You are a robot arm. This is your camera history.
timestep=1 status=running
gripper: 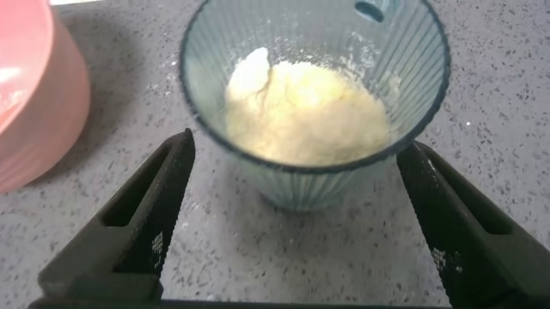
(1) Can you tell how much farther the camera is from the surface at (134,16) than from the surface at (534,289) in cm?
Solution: 18.6
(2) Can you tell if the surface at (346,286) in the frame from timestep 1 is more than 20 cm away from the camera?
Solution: No
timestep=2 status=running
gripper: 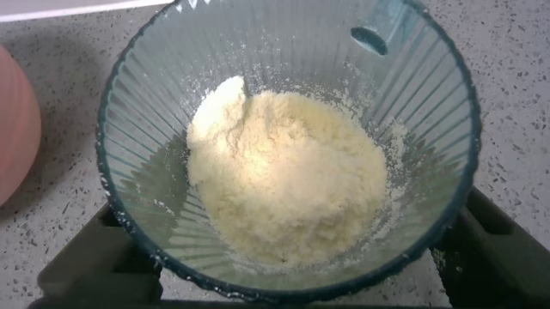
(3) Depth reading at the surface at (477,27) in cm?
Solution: 19.9
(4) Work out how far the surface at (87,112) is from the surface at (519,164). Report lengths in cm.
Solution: 27.8
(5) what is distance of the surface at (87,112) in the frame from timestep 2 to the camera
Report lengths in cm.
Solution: 19.5
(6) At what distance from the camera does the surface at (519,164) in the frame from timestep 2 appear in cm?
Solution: 16.0
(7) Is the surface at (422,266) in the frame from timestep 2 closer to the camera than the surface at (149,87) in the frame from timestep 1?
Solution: Yes
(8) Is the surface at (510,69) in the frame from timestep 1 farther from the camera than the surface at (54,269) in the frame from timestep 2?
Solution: Yes
